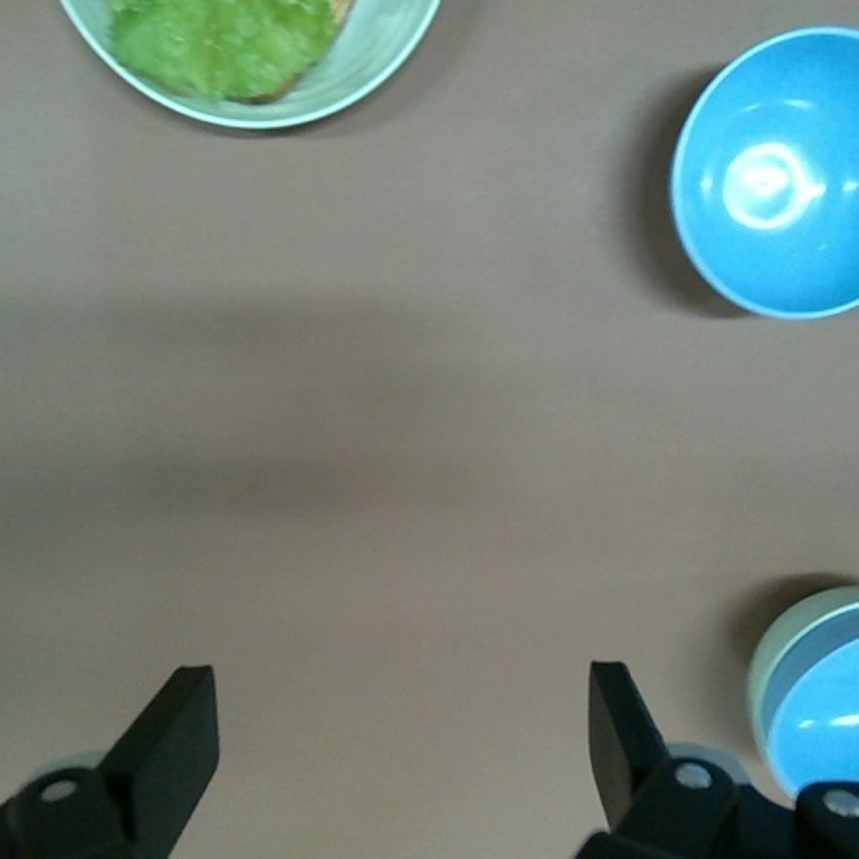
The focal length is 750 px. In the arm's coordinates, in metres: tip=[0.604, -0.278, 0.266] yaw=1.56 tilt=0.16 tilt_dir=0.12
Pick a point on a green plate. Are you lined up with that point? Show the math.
Green plate: pixel (392, 14)
Going straight down, the gripper lands at: (423, 401)
Offset right in the image ≈ -0.009 m
Offset up in the image ≈ 0.202 m
Image right, in the arm's axes = (cos(yaw), sin(yaw)) = (cos(1.56), sin(1.56)) = (0.011, 1.000)
Image up, in the arm's axes = (-sin(yaw), cos(yaw)) = (-1.000, 0.011)
Move = offset right * image right + offset up * image up = -0.009 * (0.011, 1.000) + 0.202 * (-1.000, 0.011) = (-0.202, -0.007) m
New position = tip + move = (0.604, -0.278) + (-0.202, -0.007) = (0.402, -0.285) m
Distance to move = sqrt((-0.202)^2 + (-0.007)^2) = 0.202 m
Lined up (within 0.02 m)? 0.202 >= 0.02, so no
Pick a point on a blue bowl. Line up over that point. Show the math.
Blue bowl: pixel (811, 168)
Going straight down, the gripper lands at: (423, 401)
Offset right in the image ≈ 0.210 m
Offset up in the image ≈ 0.124 m
Image right, in the arm's axes = (cos(yaw), sin(yaw)) = (cos(1.56), sin(1.56)) = (0.011, 1.000)
Image up, in the arm's axes = (-sin(yaw), cos(yaw)) = (-1.000, 0.011)
Move = offset right * image right + offset up * image up = 0.210 * (0.011, 1.000) + 0.124 * (-1.000, 0.011) = (-0.122, 0.211) m
New position = tip + move = (0.604, -0.278) + (-0.122, 0.211) = (0.482, -0.067) m
Distance to move = sqrt((-0.122)^2 + 0.211^2) = 0.244 m
Lined up already (within 0.02 m)? 0.244 >= 0.02, so no
